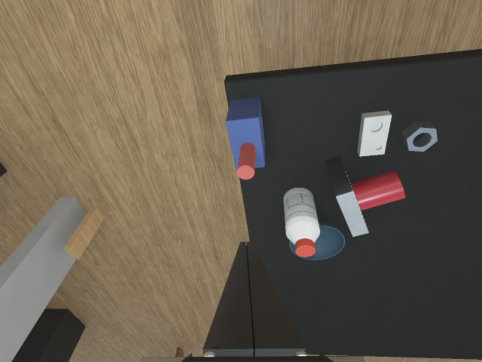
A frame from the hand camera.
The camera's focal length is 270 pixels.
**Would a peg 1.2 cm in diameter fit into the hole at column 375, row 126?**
Yep

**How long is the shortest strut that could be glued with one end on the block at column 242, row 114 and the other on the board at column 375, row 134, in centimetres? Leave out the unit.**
14.7

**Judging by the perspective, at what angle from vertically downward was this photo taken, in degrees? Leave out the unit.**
39

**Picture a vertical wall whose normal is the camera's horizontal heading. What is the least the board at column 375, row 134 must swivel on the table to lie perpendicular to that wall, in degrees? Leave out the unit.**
14

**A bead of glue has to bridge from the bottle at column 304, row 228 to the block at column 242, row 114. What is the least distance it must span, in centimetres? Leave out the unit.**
11.0

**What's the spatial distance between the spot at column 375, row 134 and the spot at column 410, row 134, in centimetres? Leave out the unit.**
4.9

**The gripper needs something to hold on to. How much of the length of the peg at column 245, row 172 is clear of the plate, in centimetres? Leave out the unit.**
5.3

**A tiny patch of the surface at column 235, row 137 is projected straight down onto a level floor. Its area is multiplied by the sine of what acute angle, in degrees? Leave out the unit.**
90

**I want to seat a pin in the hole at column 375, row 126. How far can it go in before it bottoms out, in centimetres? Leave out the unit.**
0.5

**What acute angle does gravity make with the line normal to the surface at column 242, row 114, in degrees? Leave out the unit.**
90

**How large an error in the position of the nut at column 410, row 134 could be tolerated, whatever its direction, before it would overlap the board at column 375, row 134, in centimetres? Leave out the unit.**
2.5

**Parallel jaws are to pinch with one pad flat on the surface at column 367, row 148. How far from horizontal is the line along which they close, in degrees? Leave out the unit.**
90

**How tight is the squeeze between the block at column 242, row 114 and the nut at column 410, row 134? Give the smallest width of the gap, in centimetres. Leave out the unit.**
20.9

